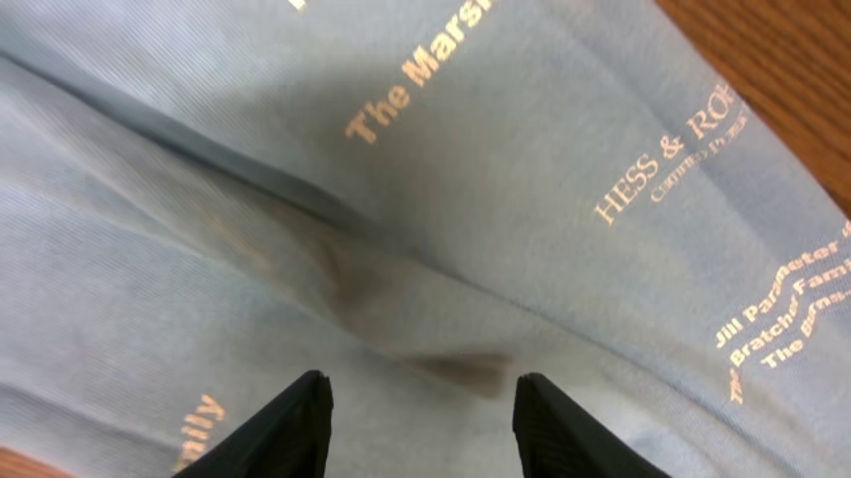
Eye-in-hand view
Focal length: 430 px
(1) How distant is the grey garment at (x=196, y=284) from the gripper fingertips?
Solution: ~6.5 centimeters
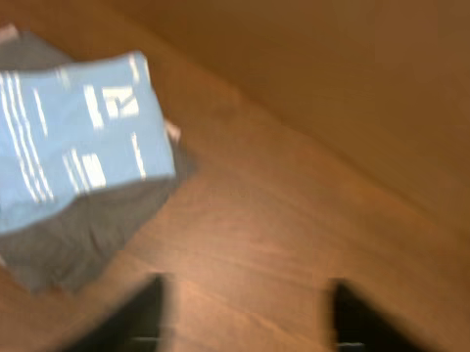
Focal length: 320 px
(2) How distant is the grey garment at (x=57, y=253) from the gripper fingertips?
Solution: ~38.3 centimeters
